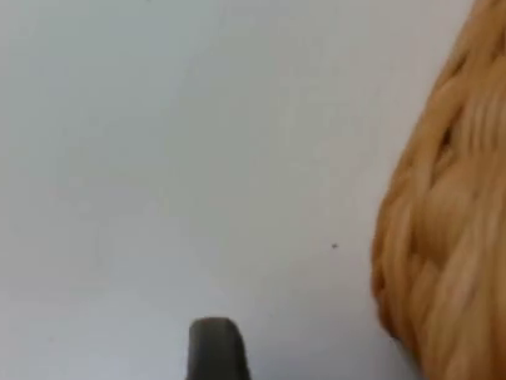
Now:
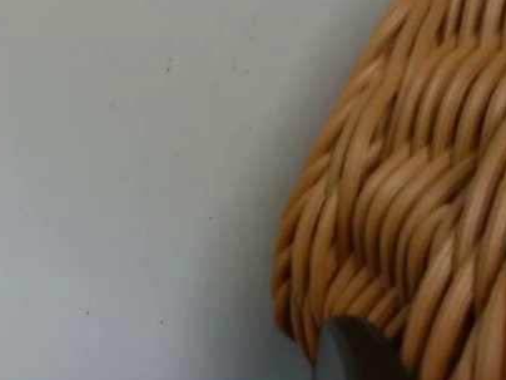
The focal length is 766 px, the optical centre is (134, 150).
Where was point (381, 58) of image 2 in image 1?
moved
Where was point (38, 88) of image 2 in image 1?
[178, 329]
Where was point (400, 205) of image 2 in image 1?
moved
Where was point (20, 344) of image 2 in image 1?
out of view
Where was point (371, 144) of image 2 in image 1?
moved
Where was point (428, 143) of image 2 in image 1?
moved
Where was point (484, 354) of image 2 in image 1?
on the gripper
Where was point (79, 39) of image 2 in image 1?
[208, 254]
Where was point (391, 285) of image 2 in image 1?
moved
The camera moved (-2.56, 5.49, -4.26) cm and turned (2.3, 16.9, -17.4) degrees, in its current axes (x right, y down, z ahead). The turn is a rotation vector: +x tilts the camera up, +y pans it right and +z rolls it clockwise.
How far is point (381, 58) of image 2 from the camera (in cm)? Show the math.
Same point in image 1: it moved, so can't triangulate
Depth by eye: about 16.8 cm
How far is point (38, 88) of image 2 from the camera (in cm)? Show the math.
Same point in image 1: (178, 329)
Lens distortion: small
Without the rotation = (178, 329) rotated by (-2.3, -16.9, 17.4) degrees = (-113, 339)
Parallax in y = 339 - 88 = 251 px
Pixels from centre = 339 - 150 = 189 px
Depth = (focal length * move down - pixels from centre * move ahead) / parallax = (766 * 5.49 - 189 * (-4.26)) / 251 = (4205.34 - (-805.14)) / 251 = 5010.48 / 251 = 20.0 cm
